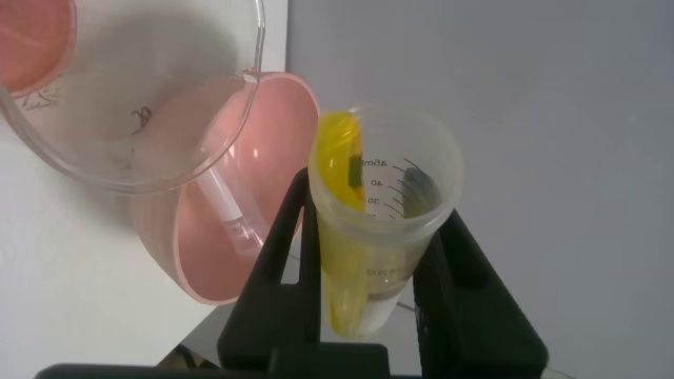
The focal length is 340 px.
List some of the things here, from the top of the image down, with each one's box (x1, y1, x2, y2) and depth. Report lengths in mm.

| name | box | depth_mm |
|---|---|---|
| clear glass bowl | [0, 0, 264, 194] | 188 |
| pink cup | [0, 0, 77, 97] | 143 |
| pink cup | [131, 74, 319, 305] | 237 |
| clear plastic tube | [197, 167, 270, 258] | 251 |

